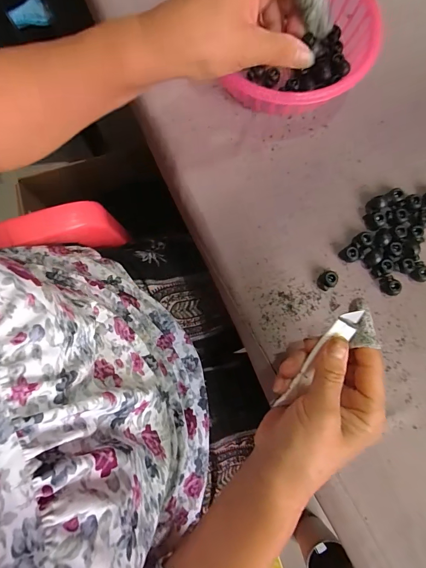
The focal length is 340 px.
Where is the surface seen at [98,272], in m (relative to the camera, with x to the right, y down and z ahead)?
(-0.127, -0.012, 0.381)

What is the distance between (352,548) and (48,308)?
308 millimetres

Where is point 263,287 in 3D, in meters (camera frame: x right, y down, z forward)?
(0.048, 0.004, 0.327)

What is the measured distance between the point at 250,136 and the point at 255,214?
8.5cm

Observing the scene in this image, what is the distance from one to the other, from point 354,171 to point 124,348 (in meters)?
0.286

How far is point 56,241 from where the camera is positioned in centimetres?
39.2

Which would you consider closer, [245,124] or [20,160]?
[20,160]

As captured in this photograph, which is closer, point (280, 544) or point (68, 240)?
point (280, 544)

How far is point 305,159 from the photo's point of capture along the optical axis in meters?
0.356

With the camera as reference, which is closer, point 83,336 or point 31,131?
point 83,336

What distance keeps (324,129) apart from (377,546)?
0.392m

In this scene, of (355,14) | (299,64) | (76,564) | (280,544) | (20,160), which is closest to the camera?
(76,564)

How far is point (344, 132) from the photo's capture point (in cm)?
36.3

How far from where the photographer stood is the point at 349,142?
1.184 ft

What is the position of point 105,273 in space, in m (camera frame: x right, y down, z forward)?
(-0.120, -0.011, 0.383)

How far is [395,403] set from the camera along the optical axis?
0.307 meters

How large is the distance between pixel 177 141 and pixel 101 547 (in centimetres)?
33.3

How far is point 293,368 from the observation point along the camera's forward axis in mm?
265

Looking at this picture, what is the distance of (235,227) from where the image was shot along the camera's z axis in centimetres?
34.1

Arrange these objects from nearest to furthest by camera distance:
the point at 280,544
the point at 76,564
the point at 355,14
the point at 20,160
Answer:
the point at 76,564, the point at 280,544, the point at 20,160, the point at 355,14

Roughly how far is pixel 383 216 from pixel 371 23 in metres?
0.193

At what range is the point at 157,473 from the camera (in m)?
0.257

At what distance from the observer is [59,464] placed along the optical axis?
175 millimetres
